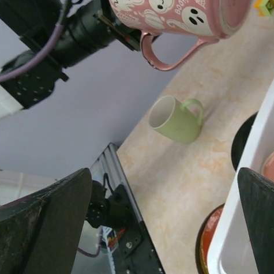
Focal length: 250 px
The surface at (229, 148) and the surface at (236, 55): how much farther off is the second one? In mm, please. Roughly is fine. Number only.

100

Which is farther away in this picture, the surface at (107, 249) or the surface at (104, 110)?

surface at (104, 110)

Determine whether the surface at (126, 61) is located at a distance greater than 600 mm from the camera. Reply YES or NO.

YES

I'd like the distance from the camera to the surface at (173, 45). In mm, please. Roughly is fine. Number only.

767

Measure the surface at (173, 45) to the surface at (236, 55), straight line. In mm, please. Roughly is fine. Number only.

245

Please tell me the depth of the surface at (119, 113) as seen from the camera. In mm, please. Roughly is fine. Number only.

839

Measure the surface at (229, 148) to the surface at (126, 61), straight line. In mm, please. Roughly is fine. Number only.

433

